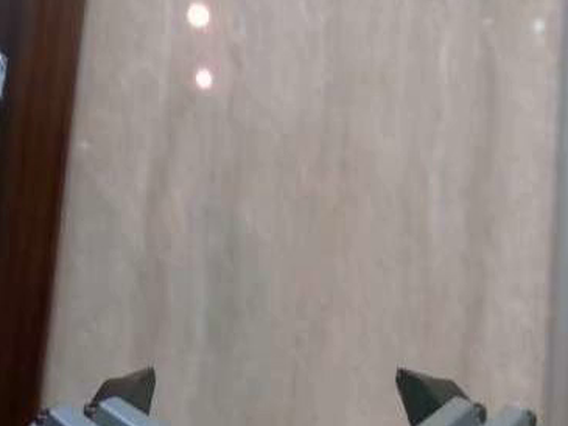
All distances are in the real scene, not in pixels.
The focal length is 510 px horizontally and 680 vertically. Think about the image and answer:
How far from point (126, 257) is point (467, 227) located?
34.6 centimetres

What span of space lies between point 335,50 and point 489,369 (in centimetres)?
29.1

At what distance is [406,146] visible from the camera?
530 mm

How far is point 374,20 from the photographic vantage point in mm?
534

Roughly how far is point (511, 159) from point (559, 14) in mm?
133

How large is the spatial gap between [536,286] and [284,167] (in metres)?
0.28

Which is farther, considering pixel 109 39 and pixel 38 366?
pixel 109 39

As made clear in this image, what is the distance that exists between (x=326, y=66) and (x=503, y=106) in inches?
7.55

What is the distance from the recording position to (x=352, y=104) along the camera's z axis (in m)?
0.53

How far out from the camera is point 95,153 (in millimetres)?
487

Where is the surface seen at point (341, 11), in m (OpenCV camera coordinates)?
(0.059, -0.157, 0.529)

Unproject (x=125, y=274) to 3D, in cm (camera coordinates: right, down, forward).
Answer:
(-15.5, 4.5, 48.3)

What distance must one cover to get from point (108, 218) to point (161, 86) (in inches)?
4.40

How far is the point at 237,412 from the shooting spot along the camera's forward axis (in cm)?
48.8

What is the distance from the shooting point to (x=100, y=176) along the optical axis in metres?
0.49

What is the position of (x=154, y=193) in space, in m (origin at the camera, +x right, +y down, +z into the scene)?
(-0.128, -0.015, 0.492)

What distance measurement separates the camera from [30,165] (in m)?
0.46

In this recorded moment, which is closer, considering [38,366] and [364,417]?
[38,366]

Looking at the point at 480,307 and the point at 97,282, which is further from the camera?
the point at 480,307

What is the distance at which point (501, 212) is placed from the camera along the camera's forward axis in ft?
1.77

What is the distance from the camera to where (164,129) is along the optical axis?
497 millimetres
